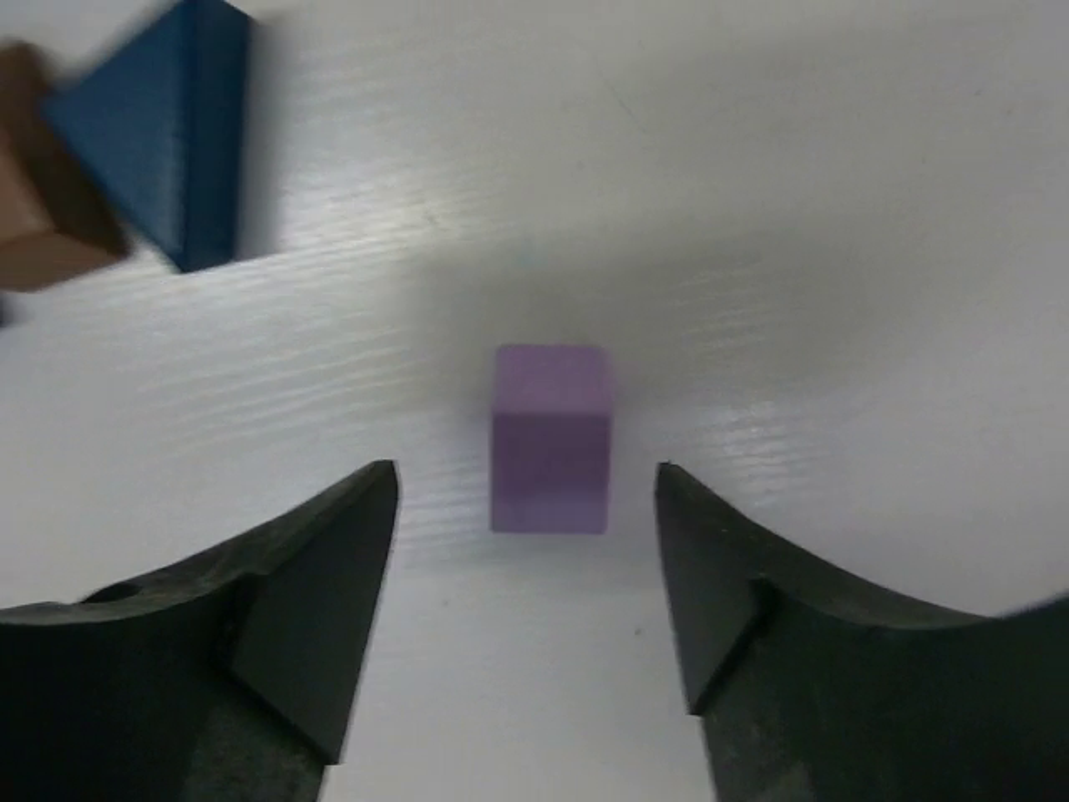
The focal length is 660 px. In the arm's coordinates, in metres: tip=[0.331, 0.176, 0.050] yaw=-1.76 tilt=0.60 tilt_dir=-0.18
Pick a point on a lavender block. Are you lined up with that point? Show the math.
Lavender block: at (552, 441)
Going straight down, the gripper lands at: (525, 463)
Error right in the image ≈ 0.007 m
Error up in the image ≈ 0.005 m
Image right, in the arm's axes = (cos(yaw), sin(yaw)) = (cos(-1.76), sin(-1.76)) = (-0.188, -0.982)
Image up, in the arm's axes = (-sin(yaw), cos(yaw)) = (0.982, -0.188)
Move = error right × image right + error up × image up = 0.007 × (-0.188, -0.982) + 0.005 × (0.982, -0.188) = (0.004, -0.008) m
Goal = tip + move = (0.331, 0.176) + (0.004, -0.008) = (0.335, 0.168) m
Distance to move = √(0.004² + (-0.008)²) = 0.009 m
Lined up (within 0.02 m)? 0.009 < 0.02, so yes
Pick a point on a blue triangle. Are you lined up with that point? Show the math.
Blue triangle: at (154, 121)
Going straight down, the gripper lands at: (525, 463)
Error right in the image ≈ -0.074 m
Error up in the image ≈ 0.077 m
Image right, in the arm's axes = (cos(yaw), sin(yaw)) = (cos(-1.76), sin(-1.76)) = (-0.188, -0.982)
Image up, in the arm's axes = (-sin(yaw), cos(yaw)) = (0.982, -0.188)
Move = error right × image right + error up × image up = -0.074 × (-0.188, -0.982) + 0.077 × (0.982, -0.188) = (0.090, 0.058) m
Goal = tip + move = (0.331, 0.176) + (0.090, 0.058) = (0.421, 0.234) m
Distance to move = √(0.090² + 0.058²) = 0.107 m
Lined up (within 0.02 m)? 0.107 ≥ 0.02, so no
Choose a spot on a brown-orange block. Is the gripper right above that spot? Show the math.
Brown-orange block: at (60, 233)
Going straight down, the gripper lands at: (525, 463)
Error right in the image ≈ -0.101 m
Error up in the image ≈ 0.055 m
Image right, in the arm's axes = (cos(yaw), sin(yaw)) = (cos(-1.76), sin(-1.76)) = (-0.188, -0.982)
Image up, in the arm's axes = (-sin(yaw), cos(yaw)) = (0.982, -0.188)
Move = error right × image right + error up × image up = -0.101 × (-0.188, -0.982) + 0.055 × (0.982, -0.188) = (0.073, 0.089) m
Goal = tip + move = (0.331, 0.176) + (0.073, 0.089) = (0.404, 0.265) m
Distance to move = √(0.073² + 0.089²) = 0.115 m
Lined up (within 0.02 m)? 0.115 ≥ 0.02, so no
